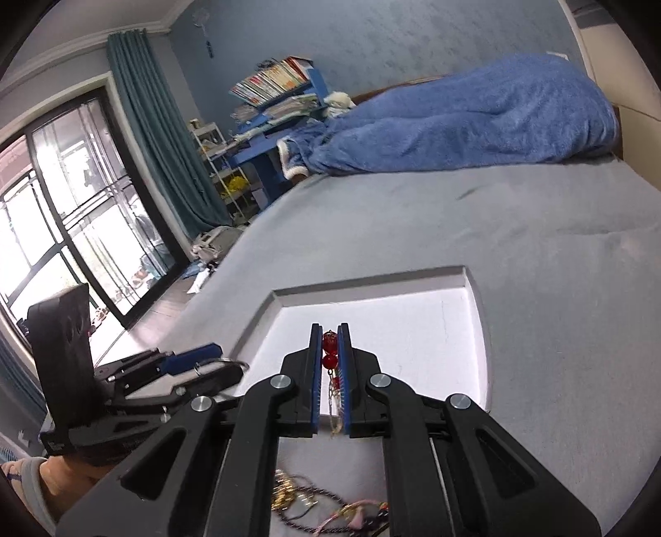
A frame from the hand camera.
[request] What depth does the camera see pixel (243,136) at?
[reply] around 146 cm
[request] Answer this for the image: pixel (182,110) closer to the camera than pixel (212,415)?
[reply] no
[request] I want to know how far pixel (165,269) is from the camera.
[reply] around 192 cm
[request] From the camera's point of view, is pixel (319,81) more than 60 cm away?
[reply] yes
